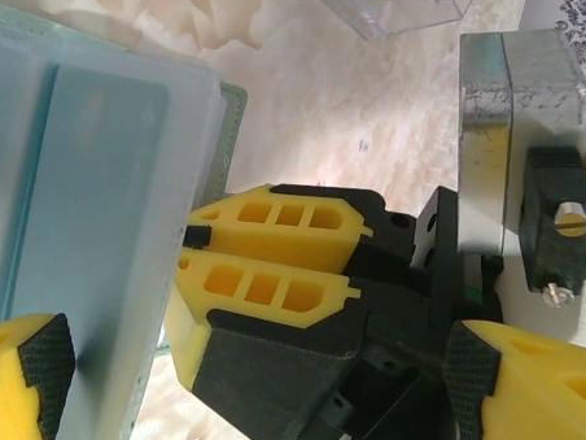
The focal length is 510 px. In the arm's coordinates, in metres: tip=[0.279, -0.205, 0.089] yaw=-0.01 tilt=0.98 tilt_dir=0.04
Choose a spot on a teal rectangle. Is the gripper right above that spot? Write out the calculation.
Teal rectangle: pixel (103, 192)
Going straight down, the gripper lands at: (41, 232)
Gap right in the picture ≈ -0.003 m
Gap up in the picture ≈ 0.022 m
Picture right, in the arm's axes = (cos(yaw), sin(yaw)) = (cos(-0.01), sin(-0.01)) = (1.000, -0.010)
Picture up, in the arm's axes = (-sin(yaw), cos(yaw)) = (0.010, 1.000)
Move = gap right × picture right + gap up × picture up = -0.003 × (1.000, -0.010) + 0.022 × (0.010, 1.000) = (-0.003, 0.022) m
New position = tip + move = (0.279, -0.205) + (-0.003, 0.022) = (0.276, -0.183) m
Length of the move = √((-0.003)² + 0.022²) = 0.022 m
Lined up (within 0.02 m)? 0.022 ≥ 0.02, so no
